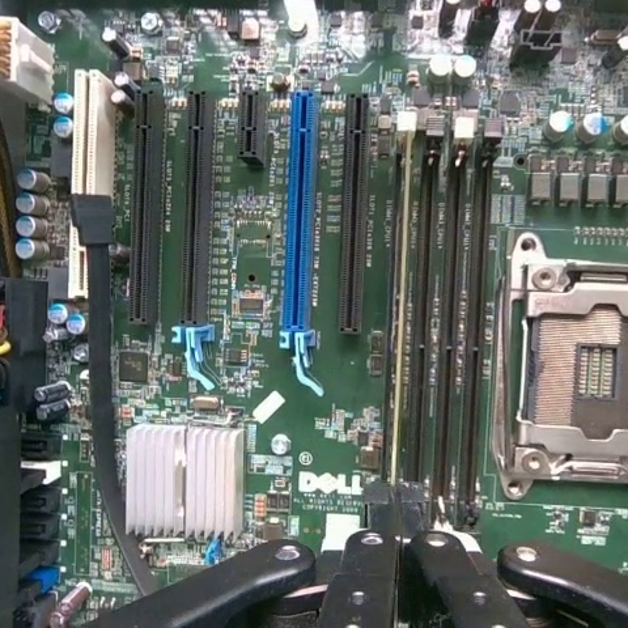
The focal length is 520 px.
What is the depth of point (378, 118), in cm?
19.8
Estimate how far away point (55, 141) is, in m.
0.201
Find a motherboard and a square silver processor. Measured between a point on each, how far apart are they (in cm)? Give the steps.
Motherboard: pixel (418, 228), depth: about 19.9 cm
Square silver processor: pixel (610, 332), depth: about 19.5 cm
Gap across the image: about 8.3 cm
Depth gap = 19.9 - 19.5 = 0.4 cm
Straight-line distance = sqrt(gap across the image^2 + depth gap^2) = sqrt(8.3^2 + 0.4^2) = 8.3 cm
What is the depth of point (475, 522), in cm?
19.7
